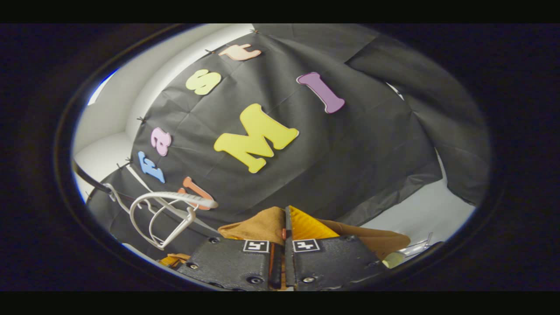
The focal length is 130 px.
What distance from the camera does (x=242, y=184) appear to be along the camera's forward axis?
738 mm

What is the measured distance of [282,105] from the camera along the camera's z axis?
0.543 meters

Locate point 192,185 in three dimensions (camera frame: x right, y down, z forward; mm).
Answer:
(-547, 125, 680)

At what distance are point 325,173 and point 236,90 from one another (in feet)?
2.283

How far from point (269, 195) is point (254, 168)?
0.222 m

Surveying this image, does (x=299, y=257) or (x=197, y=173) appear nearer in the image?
(x=299, y=257)

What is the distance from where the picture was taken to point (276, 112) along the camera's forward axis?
56.1 cm

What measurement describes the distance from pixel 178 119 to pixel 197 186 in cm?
49.6

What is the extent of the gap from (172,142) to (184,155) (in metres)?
0.144

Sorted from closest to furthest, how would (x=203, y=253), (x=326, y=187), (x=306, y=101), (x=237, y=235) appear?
(x=203, y=253) < (x=237, y=235) < (x=306, y=101) < (x=326, y=187)

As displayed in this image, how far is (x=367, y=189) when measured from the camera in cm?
79.6

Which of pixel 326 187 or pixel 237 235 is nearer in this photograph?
pixel 237 235

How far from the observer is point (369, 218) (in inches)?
29.43

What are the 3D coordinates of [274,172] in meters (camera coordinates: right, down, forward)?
(-0.035, 0.029, 0.739)

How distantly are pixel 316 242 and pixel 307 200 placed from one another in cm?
82.0

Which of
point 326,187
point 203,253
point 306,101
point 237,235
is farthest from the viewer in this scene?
point 326,187

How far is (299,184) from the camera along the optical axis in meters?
0.787

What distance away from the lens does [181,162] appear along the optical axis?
62.8cm

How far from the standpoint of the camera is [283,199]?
0.826m

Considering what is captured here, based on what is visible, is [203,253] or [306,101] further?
[306,101]

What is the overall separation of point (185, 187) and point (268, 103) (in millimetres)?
738

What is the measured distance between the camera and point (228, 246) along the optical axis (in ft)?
0.217

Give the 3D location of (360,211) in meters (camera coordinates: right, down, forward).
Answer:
(0.633, 0.391, 0.844)
